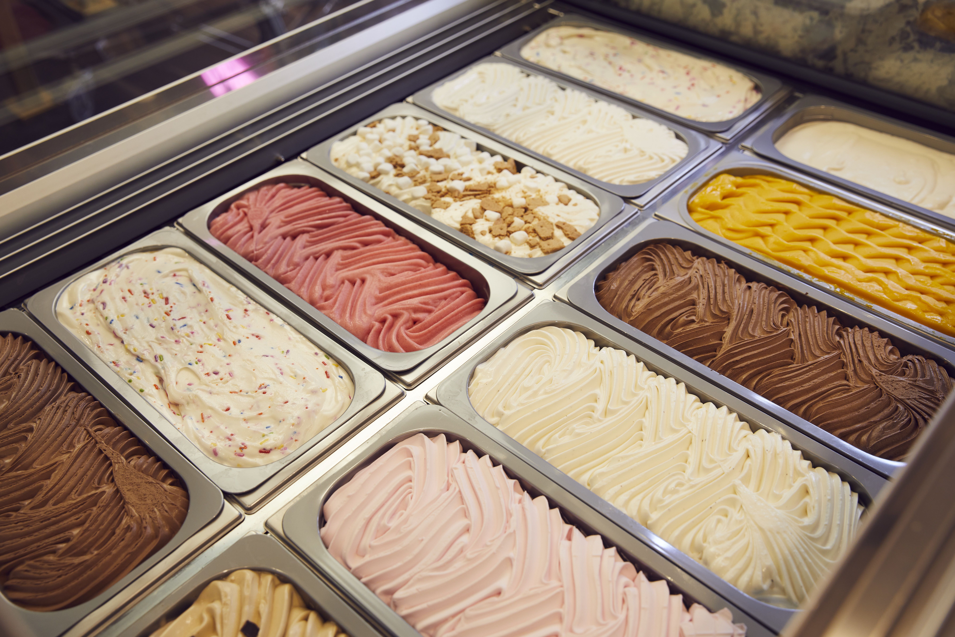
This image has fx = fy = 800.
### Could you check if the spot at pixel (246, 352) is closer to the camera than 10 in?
no

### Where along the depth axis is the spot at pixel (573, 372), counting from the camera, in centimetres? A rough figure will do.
63 cm

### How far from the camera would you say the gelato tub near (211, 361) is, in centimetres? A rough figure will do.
62 cm

